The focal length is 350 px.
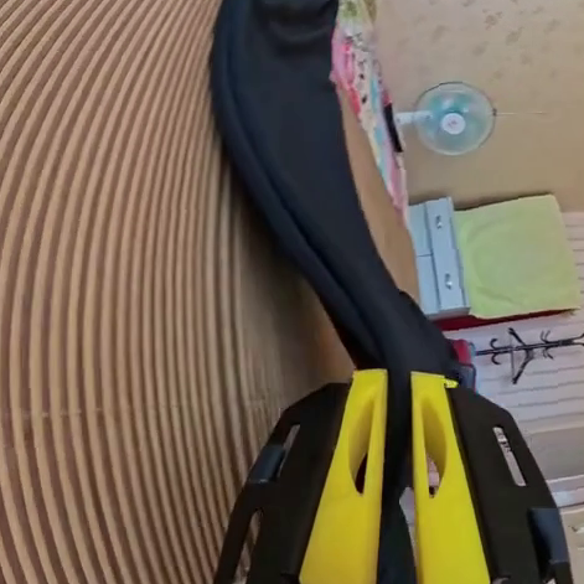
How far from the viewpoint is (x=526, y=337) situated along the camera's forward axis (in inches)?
86.61

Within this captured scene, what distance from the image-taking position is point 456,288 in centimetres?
227.6

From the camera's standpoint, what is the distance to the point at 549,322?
213.6 cm

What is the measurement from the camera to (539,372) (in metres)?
2.14

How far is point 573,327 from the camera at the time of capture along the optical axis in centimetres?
205.5
